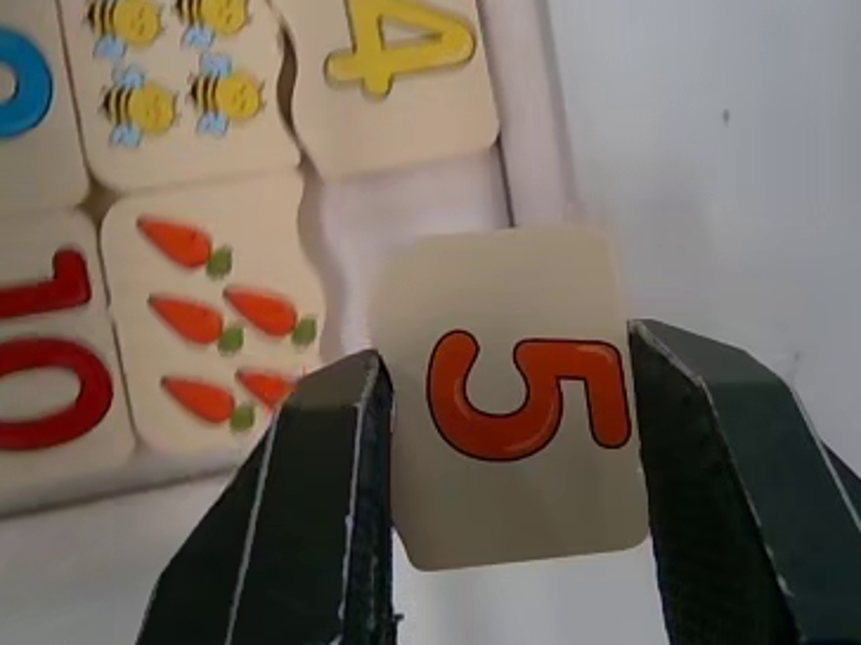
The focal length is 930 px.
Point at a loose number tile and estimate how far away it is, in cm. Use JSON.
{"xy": [521, 395], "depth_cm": 9.6}
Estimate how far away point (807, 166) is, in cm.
13.8
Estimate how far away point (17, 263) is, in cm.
12.3
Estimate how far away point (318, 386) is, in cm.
9.1
